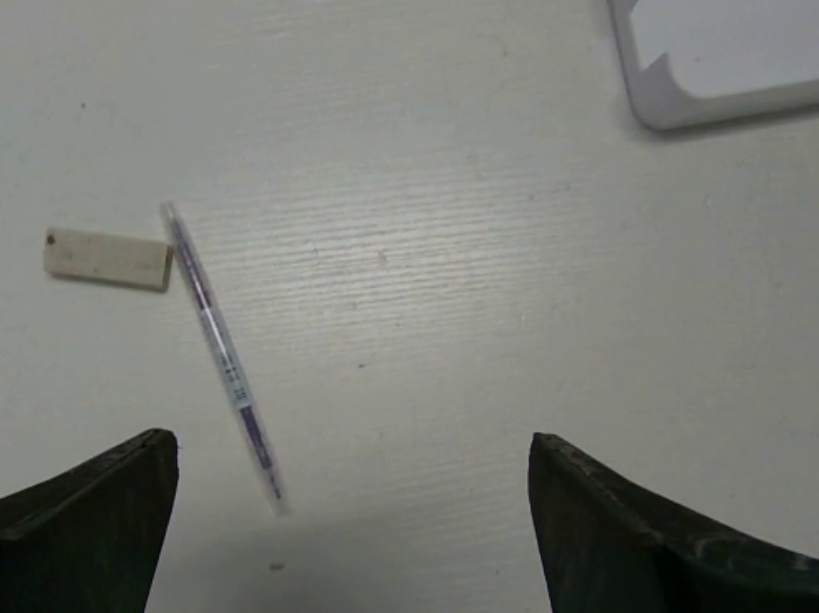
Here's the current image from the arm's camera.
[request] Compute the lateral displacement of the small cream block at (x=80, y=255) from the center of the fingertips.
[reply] Left 13 cm
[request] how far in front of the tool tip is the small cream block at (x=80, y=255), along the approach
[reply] Roughly 14 cm
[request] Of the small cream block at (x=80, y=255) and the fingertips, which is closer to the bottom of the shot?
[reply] The fingertips
